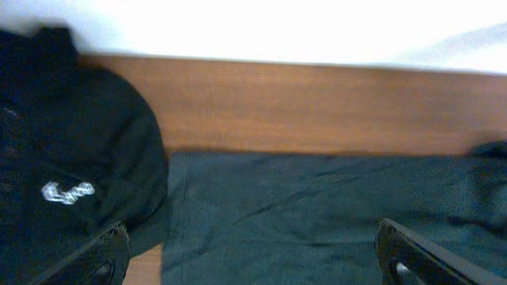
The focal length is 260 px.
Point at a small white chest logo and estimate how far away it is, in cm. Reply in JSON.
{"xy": [53, 194], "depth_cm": 26.2}
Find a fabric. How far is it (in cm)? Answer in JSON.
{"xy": [277, 214], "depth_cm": 29.7}
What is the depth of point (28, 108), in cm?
27.7
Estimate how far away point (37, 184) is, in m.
0.264
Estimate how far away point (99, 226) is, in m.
0.260
